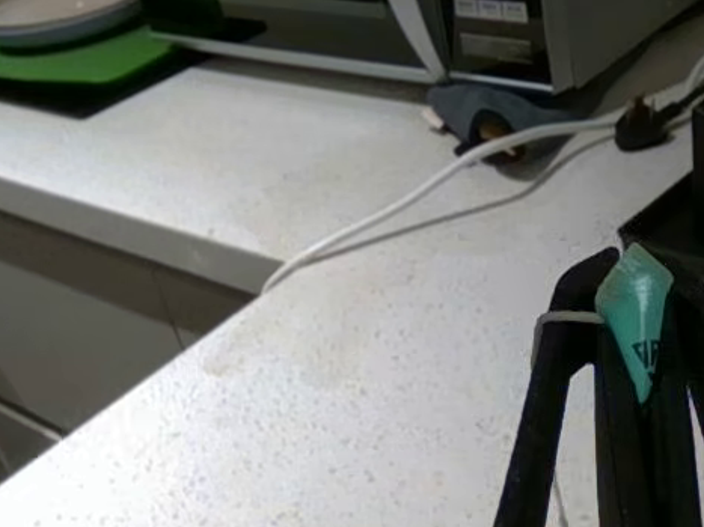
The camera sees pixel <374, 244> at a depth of 667 mm.
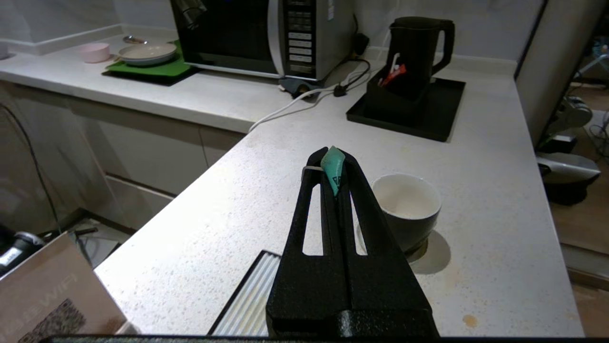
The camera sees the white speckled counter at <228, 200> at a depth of 539 mm.
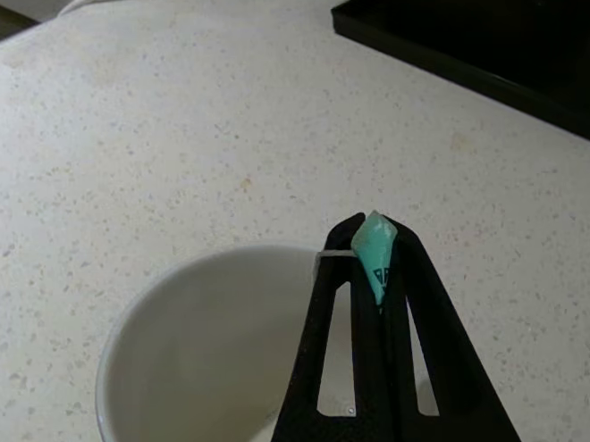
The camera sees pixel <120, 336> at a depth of 159 mm.
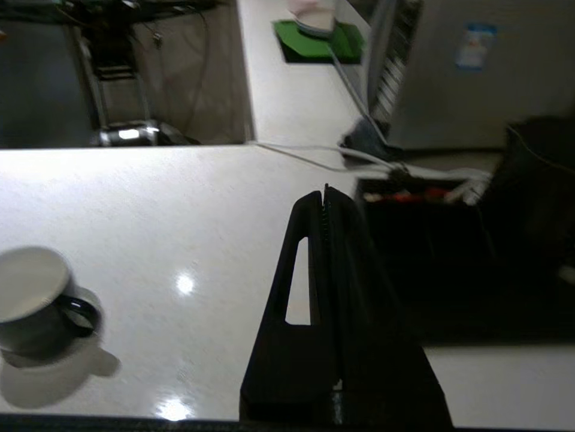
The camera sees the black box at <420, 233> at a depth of 489 mm.
